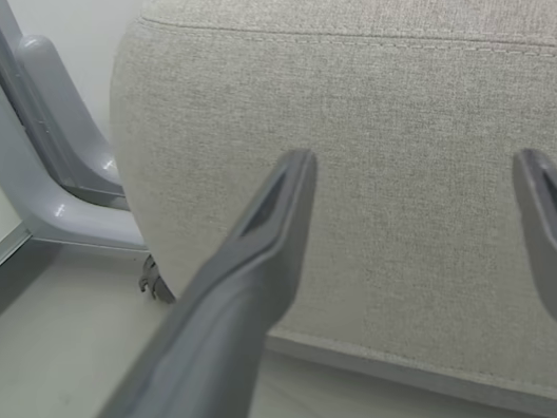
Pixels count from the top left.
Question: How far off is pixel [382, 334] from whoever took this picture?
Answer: 328 mm.

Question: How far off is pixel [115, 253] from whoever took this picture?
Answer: 676 mm.

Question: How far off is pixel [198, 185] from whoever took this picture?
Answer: 320 mm.

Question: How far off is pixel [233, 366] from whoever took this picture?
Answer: 78 mm.

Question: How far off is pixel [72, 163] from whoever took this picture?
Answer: 648 mm.

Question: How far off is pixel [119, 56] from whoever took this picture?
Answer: 341 mm.

